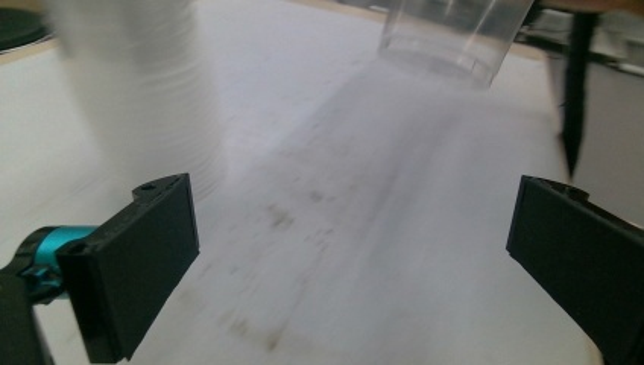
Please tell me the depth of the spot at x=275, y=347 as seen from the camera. About 15.1 cm from the camera.
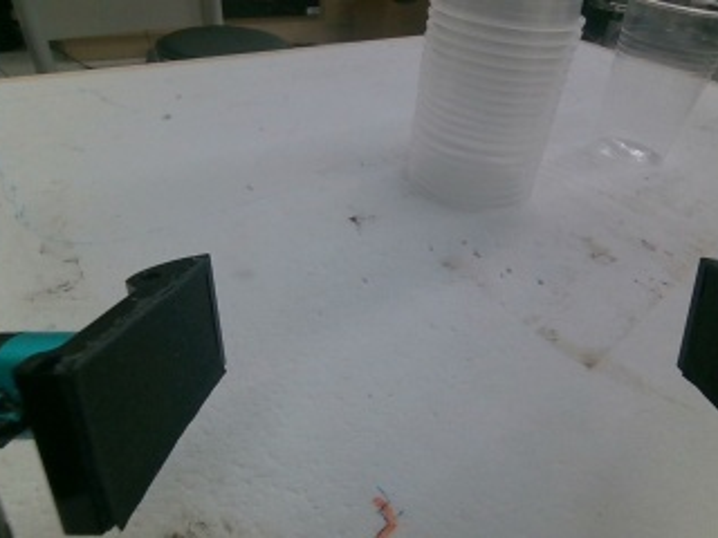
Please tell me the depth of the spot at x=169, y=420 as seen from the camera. About 7.7 cm from the camera.
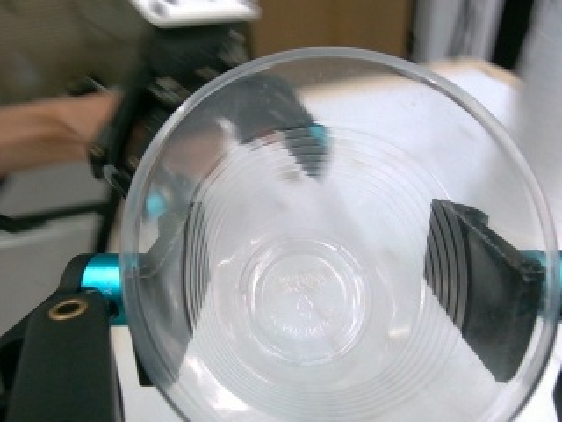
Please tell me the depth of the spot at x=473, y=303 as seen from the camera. About 8.9 cm from the camera.
